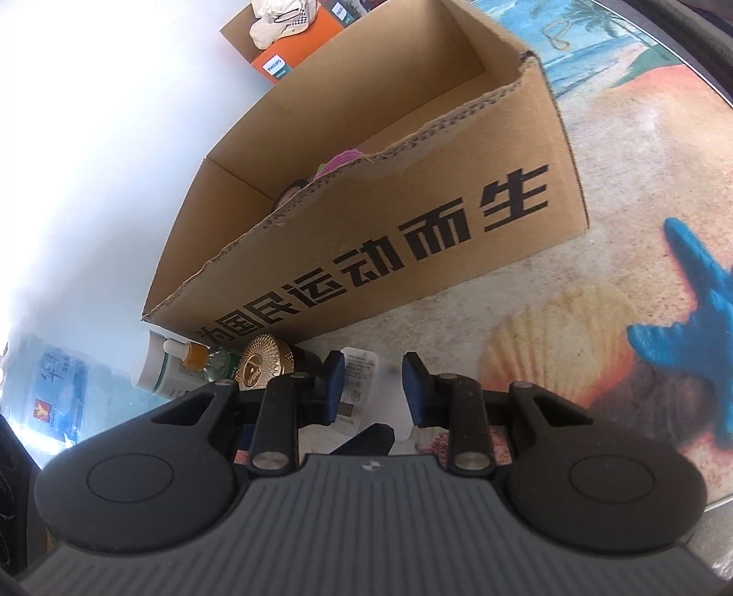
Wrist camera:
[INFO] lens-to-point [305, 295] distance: 8.0 inches
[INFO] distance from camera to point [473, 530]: 1.6 inches
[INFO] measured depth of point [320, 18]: 36.3 inches
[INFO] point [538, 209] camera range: 5.6 inches
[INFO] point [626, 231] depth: 5.7 inches
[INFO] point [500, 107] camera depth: 3.9 inches
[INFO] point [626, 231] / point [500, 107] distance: 4.3 inches
